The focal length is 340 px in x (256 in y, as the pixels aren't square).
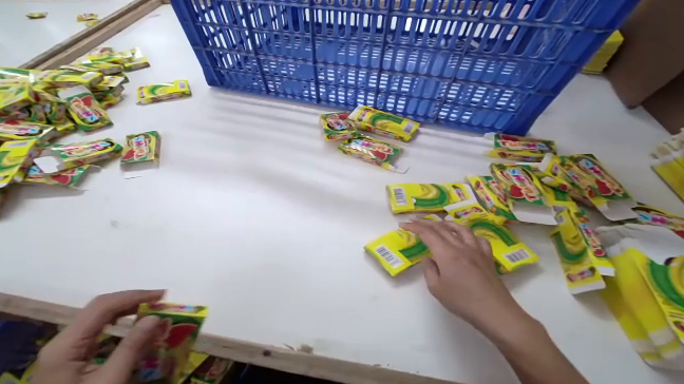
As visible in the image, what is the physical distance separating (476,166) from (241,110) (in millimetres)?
456

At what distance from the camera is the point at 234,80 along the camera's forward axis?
649 mm

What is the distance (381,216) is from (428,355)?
0.20m

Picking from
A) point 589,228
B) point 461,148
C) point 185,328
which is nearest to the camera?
point 185,328

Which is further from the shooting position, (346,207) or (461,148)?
(461,148)

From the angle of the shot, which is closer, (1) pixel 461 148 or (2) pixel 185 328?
(2) pixel 185 328

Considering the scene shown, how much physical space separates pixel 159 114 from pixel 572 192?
737 millimetres

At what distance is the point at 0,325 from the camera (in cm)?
62.0

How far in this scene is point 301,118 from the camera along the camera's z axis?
0.63 metres

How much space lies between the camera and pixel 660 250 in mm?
427

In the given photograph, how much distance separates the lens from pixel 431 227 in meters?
0.40

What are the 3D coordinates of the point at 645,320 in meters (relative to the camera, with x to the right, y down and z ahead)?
(0.299, 0.164, 0.401)

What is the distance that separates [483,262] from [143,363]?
33.0 cm

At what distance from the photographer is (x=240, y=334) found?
1.350ft

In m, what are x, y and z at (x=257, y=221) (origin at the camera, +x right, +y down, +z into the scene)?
(-0.120, 0.053, 0.479)

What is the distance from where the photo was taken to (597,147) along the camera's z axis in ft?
2.04

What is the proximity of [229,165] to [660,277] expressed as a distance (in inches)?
21.93

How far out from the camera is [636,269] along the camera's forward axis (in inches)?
16.02

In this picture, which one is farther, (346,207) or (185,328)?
(346,207)

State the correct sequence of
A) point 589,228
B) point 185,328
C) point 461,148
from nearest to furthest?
point 185,328 → point 589,228 → point 461,148

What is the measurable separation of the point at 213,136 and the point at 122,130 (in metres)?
0.19

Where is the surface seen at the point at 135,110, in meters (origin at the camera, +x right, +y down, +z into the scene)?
(-0.436, -0.225, 0.643)

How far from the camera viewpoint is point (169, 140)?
0.58 meters
